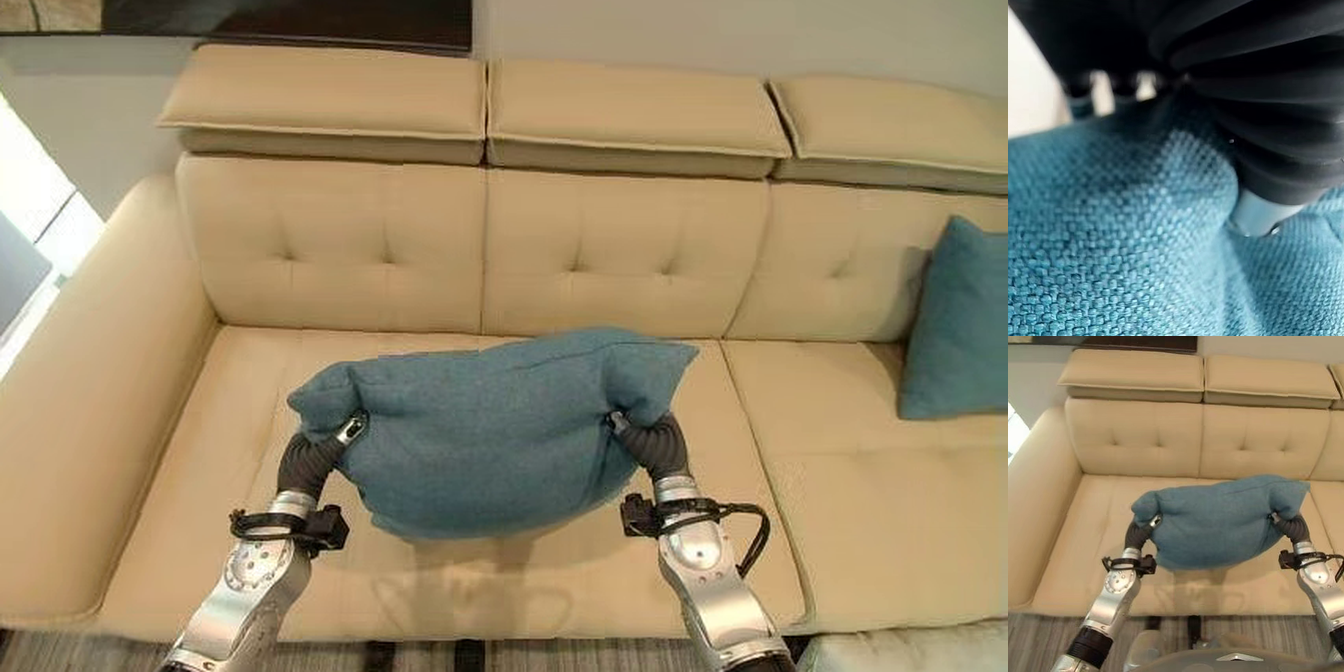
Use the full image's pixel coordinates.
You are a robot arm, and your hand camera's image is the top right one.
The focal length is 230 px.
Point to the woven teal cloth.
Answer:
(1059, 251)

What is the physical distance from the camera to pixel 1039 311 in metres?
0.065

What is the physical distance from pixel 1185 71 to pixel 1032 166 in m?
0.068

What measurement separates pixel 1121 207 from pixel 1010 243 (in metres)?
0.041

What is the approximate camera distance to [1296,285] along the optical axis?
99mm

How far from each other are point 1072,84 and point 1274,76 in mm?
85

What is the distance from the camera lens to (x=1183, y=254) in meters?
0.082

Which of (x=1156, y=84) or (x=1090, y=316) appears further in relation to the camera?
(x=1156, y=84)

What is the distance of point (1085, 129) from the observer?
0.096m

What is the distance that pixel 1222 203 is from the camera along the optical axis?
0.086 metres

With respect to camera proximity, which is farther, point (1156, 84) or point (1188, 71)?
point (1156, 84)

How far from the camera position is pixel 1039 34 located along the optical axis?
7.5 centimetres

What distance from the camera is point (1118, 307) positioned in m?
0.073

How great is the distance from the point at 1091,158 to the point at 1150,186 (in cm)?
2.6

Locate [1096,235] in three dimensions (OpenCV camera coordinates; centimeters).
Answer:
(-2.7, 2.3, 7.5)

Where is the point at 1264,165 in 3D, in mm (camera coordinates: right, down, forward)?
(28, -1, 78)

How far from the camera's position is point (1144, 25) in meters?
0.072
